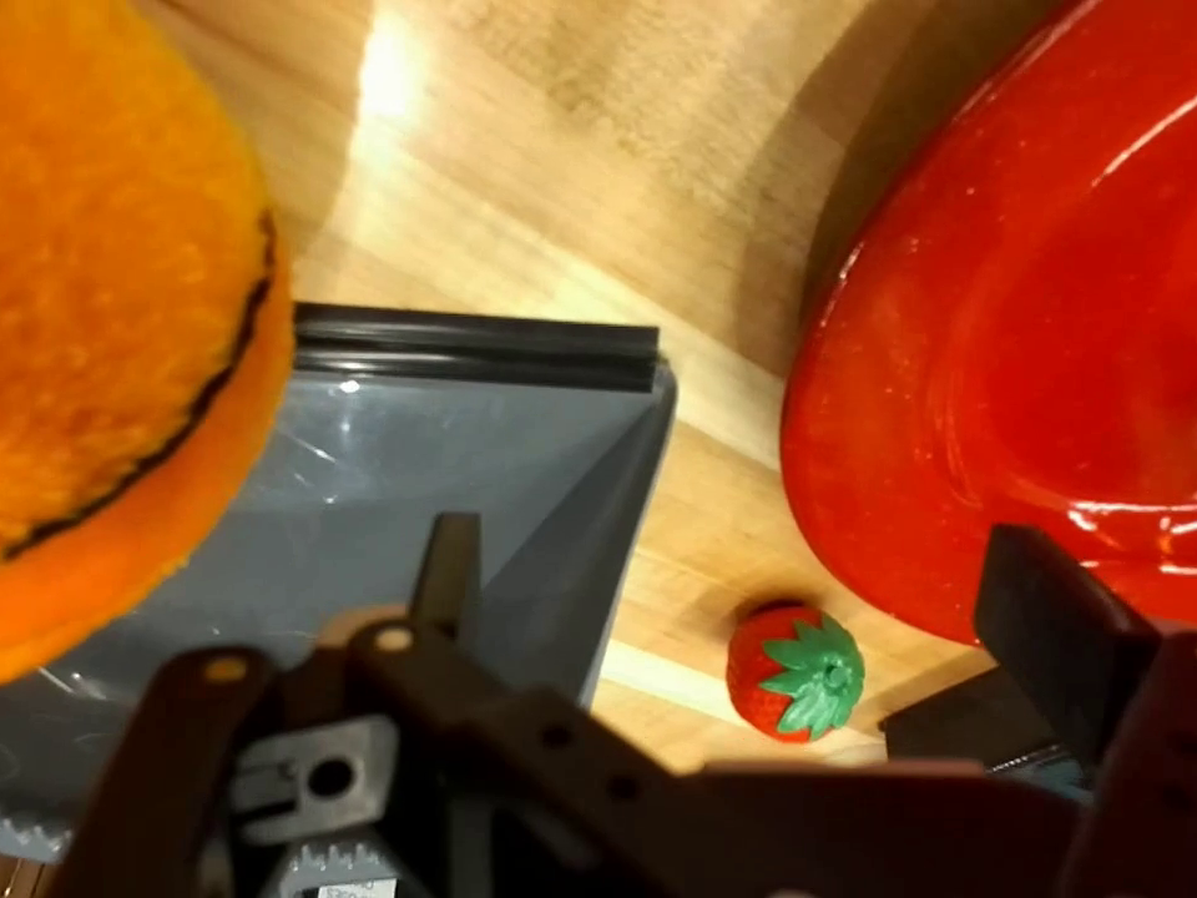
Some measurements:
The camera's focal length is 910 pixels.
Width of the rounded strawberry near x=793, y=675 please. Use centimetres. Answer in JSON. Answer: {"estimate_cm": 4.4}
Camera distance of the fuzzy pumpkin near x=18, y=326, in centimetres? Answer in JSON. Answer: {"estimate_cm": 10.9}
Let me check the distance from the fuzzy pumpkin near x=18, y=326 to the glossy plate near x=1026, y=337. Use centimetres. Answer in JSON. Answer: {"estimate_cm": 19.5}
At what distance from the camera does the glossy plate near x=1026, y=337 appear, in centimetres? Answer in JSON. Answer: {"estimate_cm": 20.6}
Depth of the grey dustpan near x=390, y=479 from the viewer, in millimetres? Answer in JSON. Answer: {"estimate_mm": 247}
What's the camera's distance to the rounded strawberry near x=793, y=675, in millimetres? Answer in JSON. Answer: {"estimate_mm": 283}
